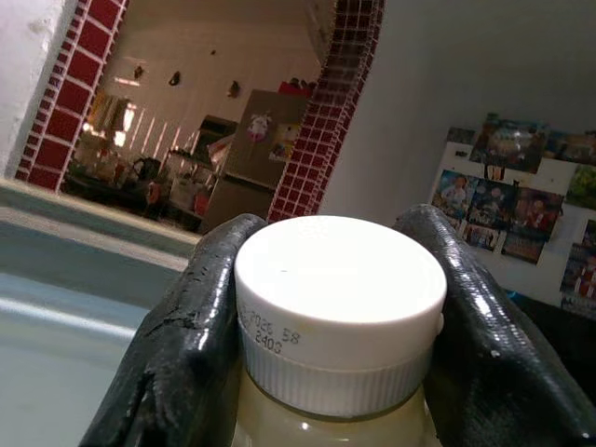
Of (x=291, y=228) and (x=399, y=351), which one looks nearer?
(x=399, y=351)

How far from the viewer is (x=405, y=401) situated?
0.064 m

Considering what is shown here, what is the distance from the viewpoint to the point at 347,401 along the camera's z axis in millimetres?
60

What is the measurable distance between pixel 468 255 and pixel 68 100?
739 mm

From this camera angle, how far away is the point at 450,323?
0.062 m

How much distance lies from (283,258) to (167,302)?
0.070 ft

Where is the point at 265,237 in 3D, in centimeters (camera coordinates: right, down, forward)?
(-0.6, 0.4, 7.5)

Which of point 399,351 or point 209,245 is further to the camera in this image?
point 209,245

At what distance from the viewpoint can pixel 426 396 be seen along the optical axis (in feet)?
0.221

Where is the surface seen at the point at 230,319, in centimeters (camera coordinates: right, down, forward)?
(-1.1, 1.7, 6.3)

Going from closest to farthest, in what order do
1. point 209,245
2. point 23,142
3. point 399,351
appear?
point 399,351 → point 209,245 → point 23,142

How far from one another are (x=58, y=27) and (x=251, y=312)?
728 millimetres

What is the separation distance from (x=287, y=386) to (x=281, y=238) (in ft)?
0.088

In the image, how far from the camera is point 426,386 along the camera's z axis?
0.222ft

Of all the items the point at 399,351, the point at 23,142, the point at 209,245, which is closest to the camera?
the point at 399,351

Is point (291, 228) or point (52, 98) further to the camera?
point (52, 98)

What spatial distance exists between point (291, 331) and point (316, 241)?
2.1 cm

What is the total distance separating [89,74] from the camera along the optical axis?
0.666m

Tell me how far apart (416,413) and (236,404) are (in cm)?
3.2

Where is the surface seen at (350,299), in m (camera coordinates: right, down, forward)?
(0.008, 0.013, 0.059)

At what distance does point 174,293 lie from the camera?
0.066m

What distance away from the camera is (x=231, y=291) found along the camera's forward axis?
6.7 cm

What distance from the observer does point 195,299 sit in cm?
6.4
